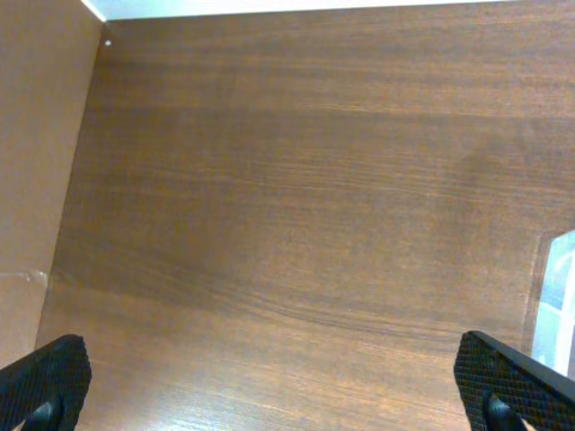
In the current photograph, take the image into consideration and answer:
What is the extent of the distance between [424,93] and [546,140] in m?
0.14

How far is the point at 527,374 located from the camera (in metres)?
0.07

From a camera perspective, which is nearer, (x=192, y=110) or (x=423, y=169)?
(x=423, y=169)

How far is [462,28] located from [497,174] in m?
0.19

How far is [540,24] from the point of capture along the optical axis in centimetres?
46.4

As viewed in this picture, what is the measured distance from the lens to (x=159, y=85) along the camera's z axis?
0.58 m

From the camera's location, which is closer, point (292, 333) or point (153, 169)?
point (292, 333)

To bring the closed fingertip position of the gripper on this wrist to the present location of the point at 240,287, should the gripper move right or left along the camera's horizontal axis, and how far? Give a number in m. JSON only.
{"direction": "left", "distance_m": 0.057}

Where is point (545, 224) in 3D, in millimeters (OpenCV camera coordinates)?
(280, 10, 427)

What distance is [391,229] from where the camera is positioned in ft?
1.52

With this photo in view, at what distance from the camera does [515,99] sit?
45.6 cm

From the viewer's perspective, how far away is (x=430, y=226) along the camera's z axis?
454 millimetres

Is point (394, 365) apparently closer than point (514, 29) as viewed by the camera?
Yes

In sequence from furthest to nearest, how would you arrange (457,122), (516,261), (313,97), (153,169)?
(153,169)
(313,97)
(457,122)
(516,261)

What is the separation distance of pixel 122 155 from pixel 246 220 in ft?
0.74

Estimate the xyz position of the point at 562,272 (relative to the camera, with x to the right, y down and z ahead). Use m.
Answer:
(0.291, 0.060, 0.416)

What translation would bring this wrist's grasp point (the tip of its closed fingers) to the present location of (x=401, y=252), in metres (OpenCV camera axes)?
(0.136, 0.009, 0.361)

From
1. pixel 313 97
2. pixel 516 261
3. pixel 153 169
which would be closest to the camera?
pixel 516 261

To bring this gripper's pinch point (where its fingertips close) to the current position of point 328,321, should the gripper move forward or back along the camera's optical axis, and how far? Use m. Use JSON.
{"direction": "forward", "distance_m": 0.366}

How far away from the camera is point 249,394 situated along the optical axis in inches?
18.39

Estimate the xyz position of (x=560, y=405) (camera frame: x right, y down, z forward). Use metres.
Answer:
(0.044, 0.031, 0.064)

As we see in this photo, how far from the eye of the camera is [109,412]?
19.94 inches

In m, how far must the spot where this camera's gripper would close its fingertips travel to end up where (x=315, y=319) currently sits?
0.38

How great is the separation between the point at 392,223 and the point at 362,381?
0.18 m

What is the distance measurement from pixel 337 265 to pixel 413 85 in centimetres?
24.2

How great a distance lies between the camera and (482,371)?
0.09m

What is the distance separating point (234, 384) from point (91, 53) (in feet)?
1.80
